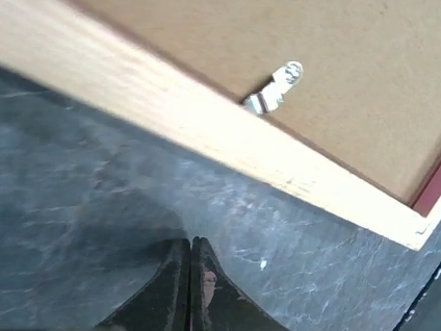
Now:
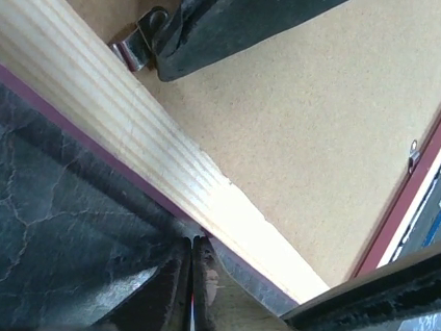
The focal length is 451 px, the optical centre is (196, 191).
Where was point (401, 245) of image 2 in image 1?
out of view
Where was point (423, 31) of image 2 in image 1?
[422, 7]
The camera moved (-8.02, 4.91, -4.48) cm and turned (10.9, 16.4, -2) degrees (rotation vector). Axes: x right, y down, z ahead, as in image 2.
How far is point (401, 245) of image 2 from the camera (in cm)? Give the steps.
Match in image 1: out of view, so can't triangulate
Depth ≈ 34.9 cm
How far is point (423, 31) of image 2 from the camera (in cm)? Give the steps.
Match in image 1: (422, 7)
Lens distortion: small
Corrected for the turn = (422, 7) rotated by (-10.9, -16.4, 2) degrees = (274, 118)
Shift in x = 274 − 423 = -149 px
Pixels from centre = 274 − 196 = 78 px
Depth = (focal length × move right − pixels from centre × move ahead) / shift = (451 × (-8.02) − 78 × (-4.48)) / (-149) = (-3617.02 − (-349.44)) / (-149) = -3267.58 / (-149) = 21.9 cm
